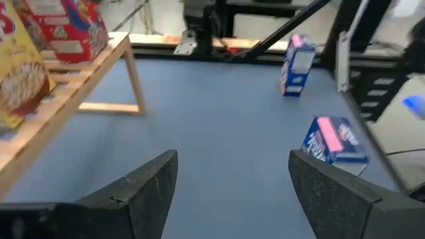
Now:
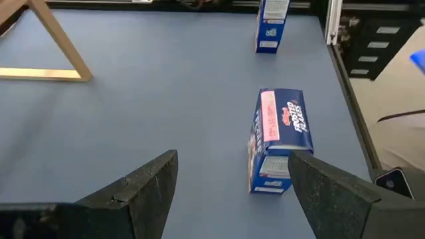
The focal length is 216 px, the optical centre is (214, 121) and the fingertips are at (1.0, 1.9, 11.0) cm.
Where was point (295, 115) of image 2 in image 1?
[348, 134]
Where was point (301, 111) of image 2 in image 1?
[351, 132]
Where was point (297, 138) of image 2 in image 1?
[354, 150]
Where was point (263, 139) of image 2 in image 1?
[328, 151]
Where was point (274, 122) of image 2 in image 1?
[334, 138]
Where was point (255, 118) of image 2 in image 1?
[308, 140]
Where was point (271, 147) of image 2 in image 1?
[336, 156]
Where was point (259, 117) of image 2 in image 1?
[317, 137]
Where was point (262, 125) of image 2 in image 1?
[324, 141]
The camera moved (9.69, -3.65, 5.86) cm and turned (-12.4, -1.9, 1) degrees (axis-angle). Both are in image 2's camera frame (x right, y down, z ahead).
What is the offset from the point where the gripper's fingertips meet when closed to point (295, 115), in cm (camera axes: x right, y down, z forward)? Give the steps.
Match in image 1: (348, 134)
Lens distortion: small
Without the rotation = (348, 134) rotated by (12.4, 1.9, -1) degrees = (360, 84)
Disparity in x = 360 − 295 = 65 px
Pixels from centre = 360 − 214 = 146 px
Depth = (focal length × move right − pixels from centre × move ahead) ÷ disparity = (216 × 9.69 − 146 × 5.86) ÷ 65 = (2093.04 − 855.56) ÷ 65 = 1237.48 ÷ 65 = 19.0 cm
Right of the camera = (x − centre x) × depth ÷ focal length = (295 − 214) × 19.0 ÷ 216 = 7.1 cm
Down from the camera = (y − centre y) × depth ÷ focal length = (115 − 121) × 19.0 ÷ 216 = -0.5 cm
From the fingertips = (right, down, depth) − fingertips = (7.1, -0.5, 19.0) − (1.0, 1.9, 11.0) = (6.1, -2.4, 8.0) cm
Between the fingers? no
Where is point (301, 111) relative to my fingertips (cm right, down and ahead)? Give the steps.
Match in image 1: (351, 132)
Lens distortion: small
Without the rotation = (351, 132) rotated by (12.4, 1.9, -1) degrees = (363, 82)
Disparity in x = 363 − 301 = 62 px
Pixels from centre = 363 − 214 = 149 px
Depth = (focal length × move right − pixels from centre × move ahead) ÷ disparity = (216 × 9.69 − 149 × 5.86) ÷ 62 = (2093.04 − 873.14) ÷ 62 = 1219.9 ÷ 62 = 19.7 cm
Right of the camera = (x − centre x) × depth ÷ focal length = (301 − 214) × 19.7 ÷ 216 = 7.9 cm
Down from the camera = (y − centre y) × depth ÷ focal length = (111 − 121) × 19.7 ÷ 216 = -0.9 cm
From the fingertips = (right, down, depth) − fingertips = (7.9, -0.9, 19.7) − (1.0, 1.9, 11.0) = (6.9, -2.8, 8.7) cm
Between the fingers? no
